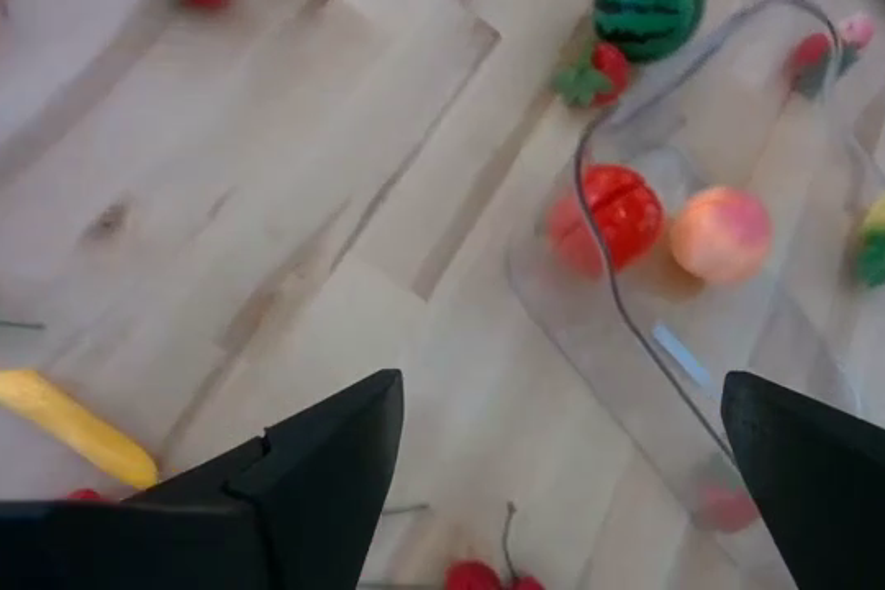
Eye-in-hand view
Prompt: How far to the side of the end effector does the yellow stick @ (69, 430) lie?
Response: Left by 0.174 m.

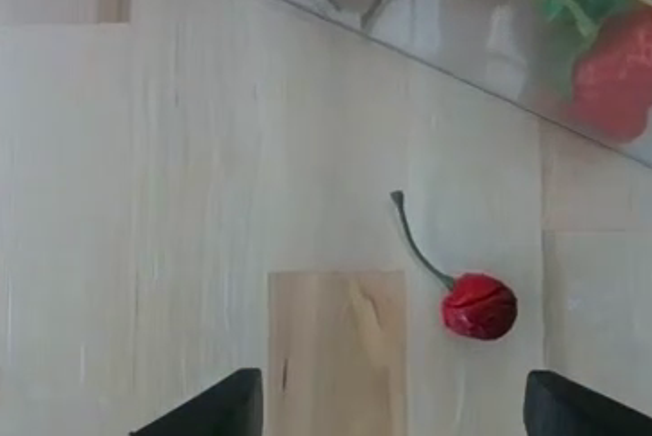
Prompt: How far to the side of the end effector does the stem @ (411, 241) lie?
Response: Right by 0.011 m.

